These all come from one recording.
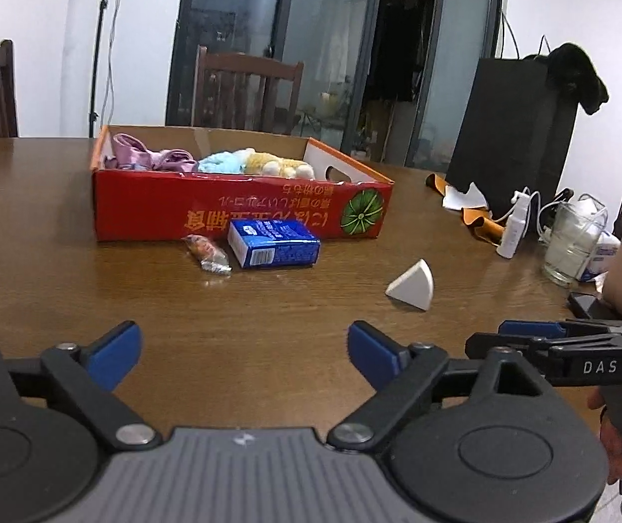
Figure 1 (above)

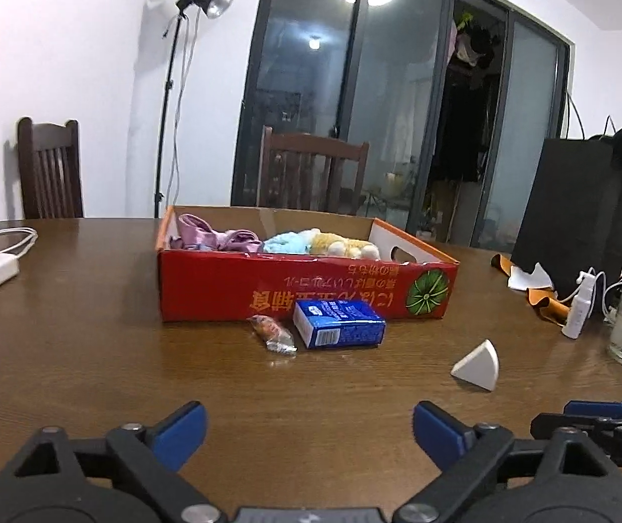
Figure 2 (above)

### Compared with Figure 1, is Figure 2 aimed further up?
Yes.

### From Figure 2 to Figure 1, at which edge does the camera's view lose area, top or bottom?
Top.

